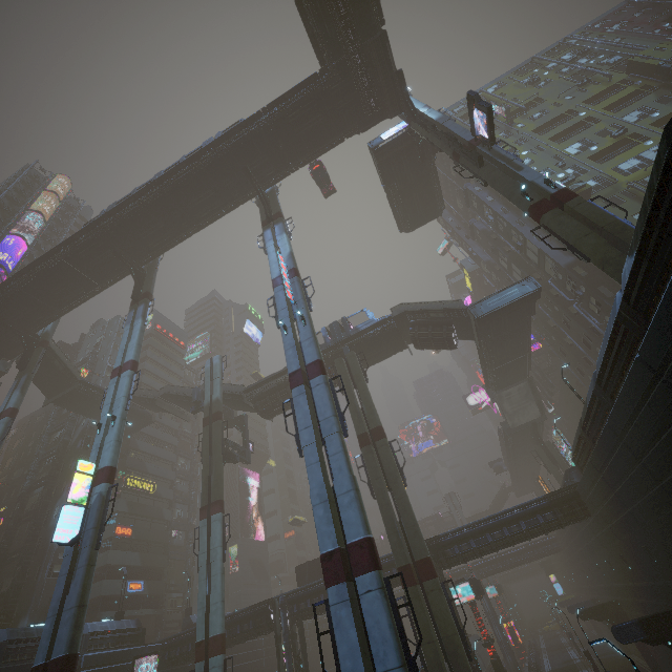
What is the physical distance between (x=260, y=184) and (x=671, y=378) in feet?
107

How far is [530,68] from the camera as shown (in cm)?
4756

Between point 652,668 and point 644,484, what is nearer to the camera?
point 644,484

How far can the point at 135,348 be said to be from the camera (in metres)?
28.4

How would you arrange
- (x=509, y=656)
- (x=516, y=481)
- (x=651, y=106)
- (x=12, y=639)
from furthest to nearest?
(x=516, y=481), (x=509, y=656), (x=651, y=106), (x=12, y=639)

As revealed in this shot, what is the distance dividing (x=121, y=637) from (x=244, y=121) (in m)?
46.6

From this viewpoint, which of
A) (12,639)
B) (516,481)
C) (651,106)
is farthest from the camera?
(516,481)

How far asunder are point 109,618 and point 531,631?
8404cm

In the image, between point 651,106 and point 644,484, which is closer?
point 644,484

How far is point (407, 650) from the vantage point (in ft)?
35.2

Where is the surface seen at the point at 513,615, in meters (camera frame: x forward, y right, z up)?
(73.75, 39.06, -61.42)

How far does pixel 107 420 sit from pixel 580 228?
104 feet

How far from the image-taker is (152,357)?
6284 centimetres

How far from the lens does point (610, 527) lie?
22031 mm

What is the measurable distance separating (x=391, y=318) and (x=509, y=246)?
2094cm

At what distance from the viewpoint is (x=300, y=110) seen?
1142 inches

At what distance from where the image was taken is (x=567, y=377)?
45.9 metres

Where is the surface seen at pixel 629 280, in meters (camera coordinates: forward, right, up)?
(10.18, 8.89, 1.67)

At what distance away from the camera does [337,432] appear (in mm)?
15844

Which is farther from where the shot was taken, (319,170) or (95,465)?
(319,170)

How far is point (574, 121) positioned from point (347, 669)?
167ft

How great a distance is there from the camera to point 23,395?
3344 cm

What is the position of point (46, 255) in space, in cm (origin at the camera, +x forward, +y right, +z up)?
(3334, -2871, 797)
